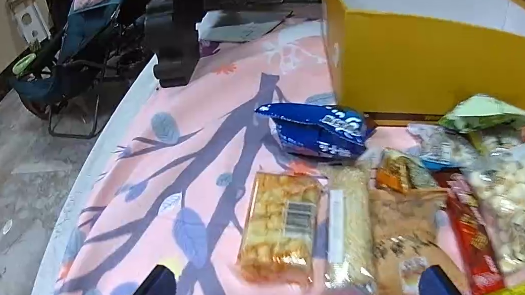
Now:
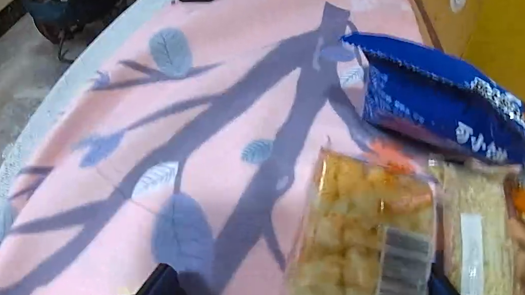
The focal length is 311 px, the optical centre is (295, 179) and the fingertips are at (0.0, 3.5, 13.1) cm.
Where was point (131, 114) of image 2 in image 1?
[149, 169]
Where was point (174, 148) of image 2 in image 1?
[178, 185]
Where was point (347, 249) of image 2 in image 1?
[270, 215]
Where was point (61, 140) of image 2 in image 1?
[108, 189]
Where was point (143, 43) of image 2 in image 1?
[146, 124]
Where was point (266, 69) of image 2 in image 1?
[225, 131]
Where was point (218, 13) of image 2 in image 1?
[190, 97]
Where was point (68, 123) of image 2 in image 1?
[110, 179]
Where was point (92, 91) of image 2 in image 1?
[121, 158]
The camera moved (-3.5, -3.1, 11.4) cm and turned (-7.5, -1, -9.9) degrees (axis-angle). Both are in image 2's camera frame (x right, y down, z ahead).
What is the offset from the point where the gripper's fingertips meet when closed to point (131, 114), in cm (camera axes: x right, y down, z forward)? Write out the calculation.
Same point in image 1: (149, 169)
Lens distortion: large, but it mostly cancels out here
Without the rotation = (149, 169) rotated by (7.5, 1, 9.9) degrees = (160, 103)
Parallax in x = 160 − 131 = 29 px
Pixels from centre = 160 − 295 = -135 px
Depth = (focal length × move right − pixels from centre × move ahead) ÷ parallax = (311 × (-3.5) − (-135) × 11.4) ÷ 29 = (-1088.5 − (-1539)) ÷ 29 = 450.5 ÷ 29 = 15.5 cm
Right of the camera ≈ -9.3 cm
Down from the camera ≈ -3.7 cm
From the fingertips = (right, down, depth) − fingertips = (-9.3, -3.7, 15.5) − (0.0, 3.5, 13.1) = (-9.3, -7.2, 2.4) cm
If I closed now, would that point be between the fingertips? no
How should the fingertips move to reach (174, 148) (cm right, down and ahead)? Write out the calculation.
Same point in image 1: (178, 185)
Lens distortion: small
Without the rotation = (178, 185) rotated by (7.5, 1, 9.9) degrees = (187, 125)
Parallax in y = 125 − 148 = -23 px
Pixels from centre = 125 − 179 = -54 px
Depth = (focal length × move down − pixels from centre × move ahead) ÷ parallax = (311 × (-3.1) − (-54) × 11.4) ÷ (-23) = (-964.1 − (-615.6)) ÷ (-23) = -348.5 ÷ (-23) = 15.2 cm
Right of the camera ≈ -6.2 cm
Down from the camera ≈ -1.6 cm
From the fingertips = (right, down, depth) − fingertips = (-6.2, -1.6, 15.2) − (0.0, 3.5, 13.1) = (-6.2, -5.1, 2.1) cm
If I closed now, would that point be between the fingertips? no
